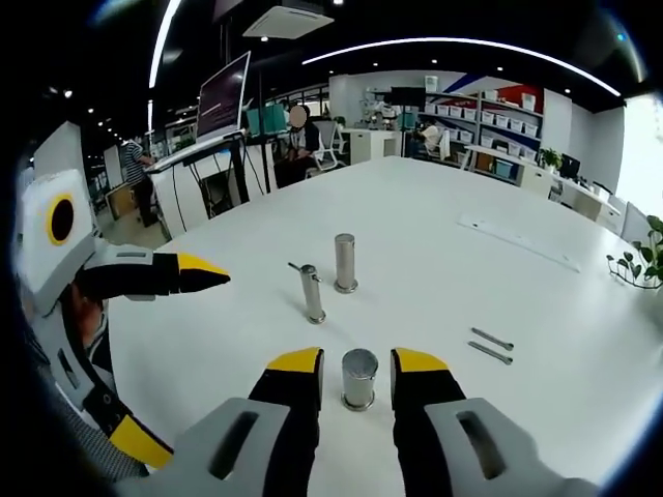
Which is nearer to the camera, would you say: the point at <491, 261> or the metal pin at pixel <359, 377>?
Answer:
The metal pin at pixel <359, 377>
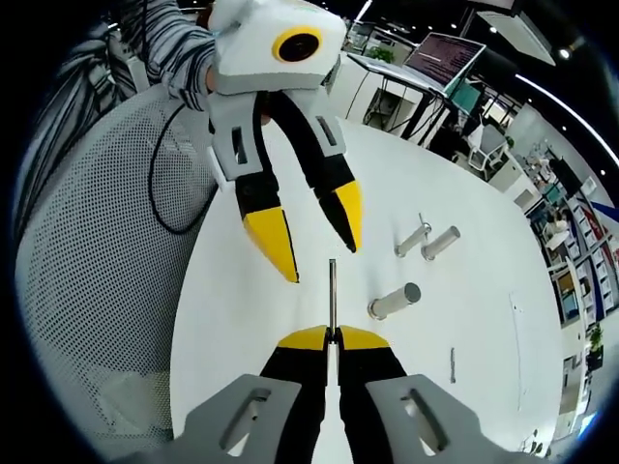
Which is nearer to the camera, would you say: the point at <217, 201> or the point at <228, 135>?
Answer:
The point at <228, 135>
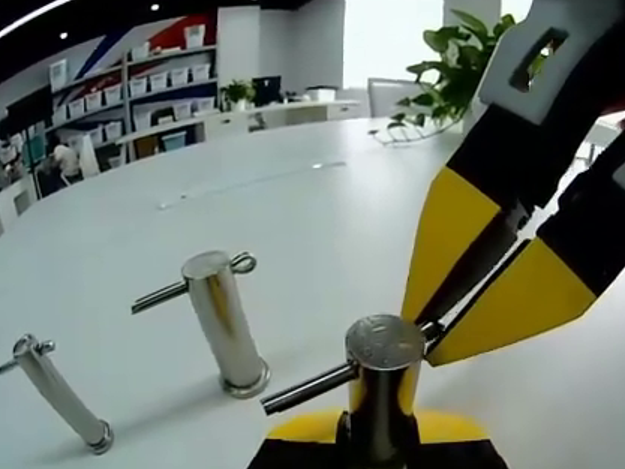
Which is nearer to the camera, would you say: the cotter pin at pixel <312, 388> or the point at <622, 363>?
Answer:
The cotter pin at pixel <312, 388>
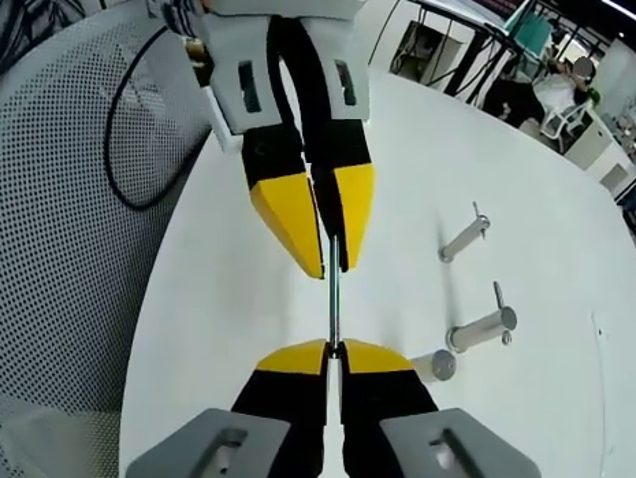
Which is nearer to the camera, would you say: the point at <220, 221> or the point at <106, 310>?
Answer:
The point at <106, 310>
